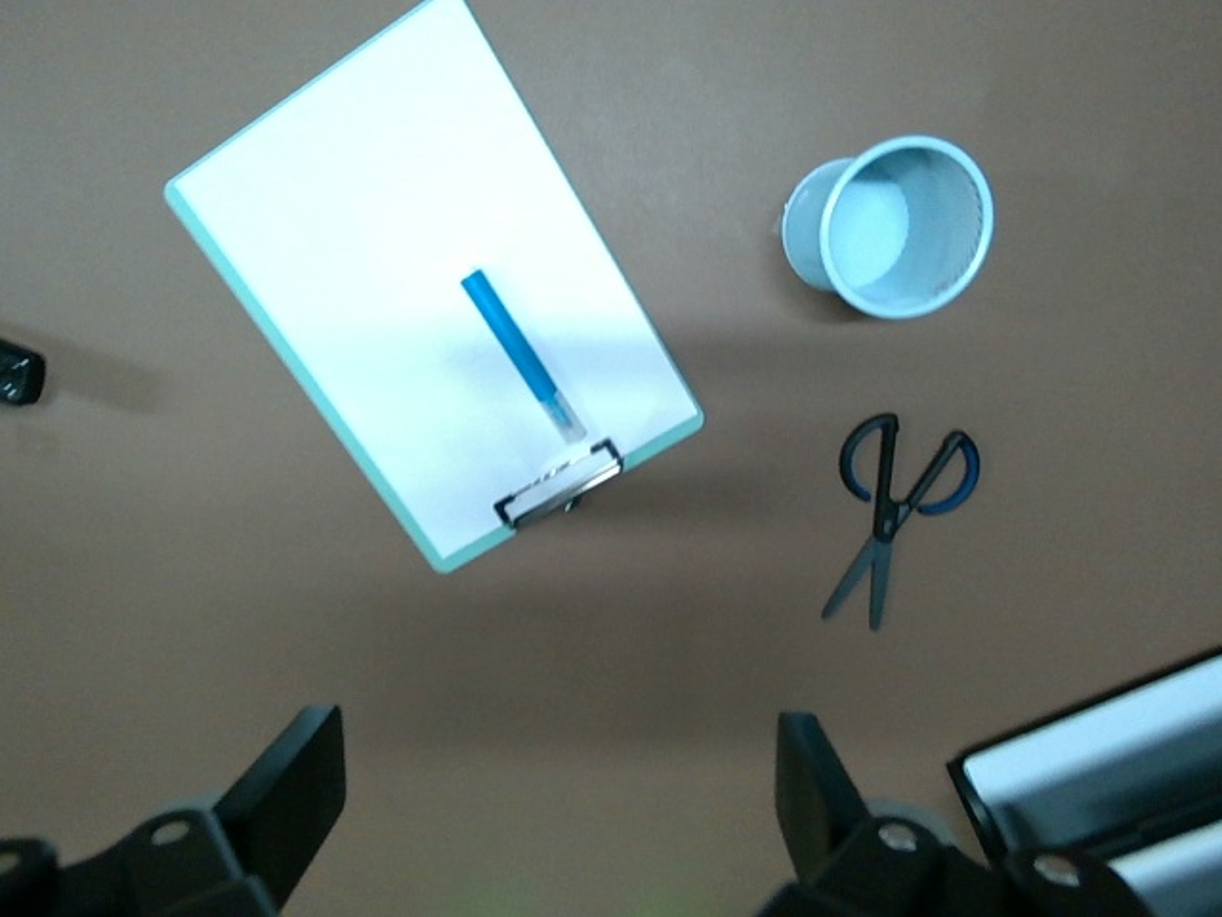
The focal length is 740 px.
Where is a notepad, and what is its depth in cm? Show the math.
Position in the image: (405, 176)
Edge pixels: (306, 84), (551, 505)
Size in pixels = √((551 - 306)² + (505 - 84)²) = 487 px
Actual size ≈ 30.4 cm
Distance from the camera = focal length · actual size / size in pixels = 740 · 30.4 / 487 = 46.2 cm
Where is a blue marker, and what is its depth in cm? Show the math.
Position in the image: (520, 352)
Edge pixels: (470, 277), (579, 440)
Size in pixels = √((579 - 470)² + (440 - 277)²) = 196 px
Actual size ≈ 12.8 cm
Distance from the camera = focal length · actual size / size in pixels = 740 · 12.8 / 196 = 48.3 cm
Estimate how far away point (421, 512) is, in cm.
52.2
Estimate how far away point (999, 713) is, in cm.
57.4
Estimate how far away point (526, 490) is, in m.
0.515
